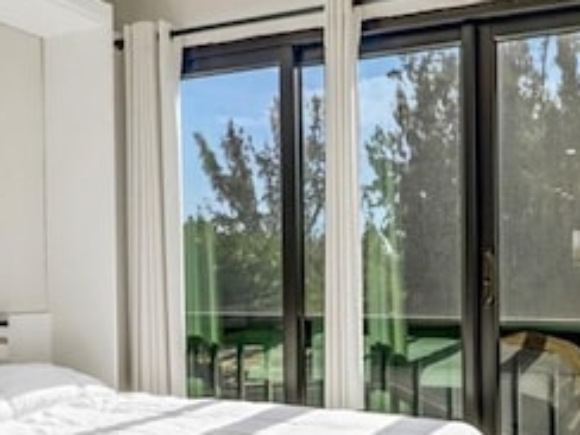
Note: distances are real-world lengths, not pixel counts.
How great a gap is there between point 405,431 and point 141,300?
198 centimetres

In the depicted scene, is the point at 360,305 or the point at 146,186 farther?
the point at 146,186

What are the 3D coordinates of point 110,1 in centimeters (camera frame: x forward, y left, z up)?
(438, 94, 114)

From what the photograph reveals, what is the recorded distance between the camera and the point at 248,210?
3.98 metres

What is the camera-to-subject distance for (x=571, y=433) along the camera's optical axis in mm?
3115

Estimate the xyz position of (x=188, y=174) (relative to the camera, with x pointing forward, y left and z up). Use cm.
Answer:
(418, 52, 21)

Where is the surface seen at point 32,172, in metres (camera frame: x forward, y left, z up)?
(4.02, 1.27, 0.21)

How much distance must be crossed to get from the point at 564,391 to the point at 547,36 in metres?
1.56

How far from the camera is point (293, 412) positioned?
2.82 meters

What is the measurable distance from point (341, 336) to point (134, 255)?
1.26 metres

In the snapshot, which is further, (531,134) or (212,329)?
(212,329)

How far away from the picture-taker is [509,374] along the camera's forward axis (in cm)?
323

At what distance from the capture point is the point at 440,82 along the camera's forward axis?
3467 millimetres

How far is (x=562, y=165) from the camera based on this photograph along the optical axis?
3.17 meters

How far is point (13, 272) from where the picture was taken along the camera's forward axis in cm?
387

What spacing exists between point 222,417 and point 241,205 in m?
1.47

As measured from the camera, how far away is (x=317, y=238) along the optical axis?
147 inches

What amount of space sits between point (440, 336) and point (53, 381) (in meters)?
1.68

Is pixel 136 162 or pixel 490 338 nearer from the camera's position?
pixel 490 338

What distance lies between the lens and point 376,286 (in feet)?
11.6

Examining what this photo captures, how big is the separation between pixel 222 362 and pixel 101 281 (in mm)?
746
